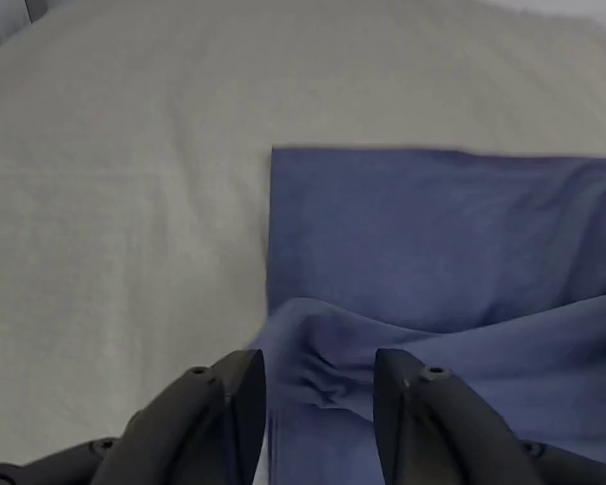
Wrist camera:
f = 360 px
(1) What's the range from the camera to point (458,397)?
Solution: Somewhere near 6.6 centimeters.
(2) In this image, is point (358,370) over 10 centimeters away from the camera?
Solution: Yes.
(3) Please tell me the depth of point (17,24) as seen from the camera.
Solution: 62.9 centimeters from the camera.
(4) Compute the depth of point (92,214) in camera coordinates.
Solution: It's roughly 24.7 centimeters from the lens.
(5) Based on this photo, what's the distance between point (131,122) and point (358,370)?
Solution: Somewhere around 29.6 centimeters.
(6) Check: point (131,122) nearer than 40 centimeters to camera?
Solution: Yes.
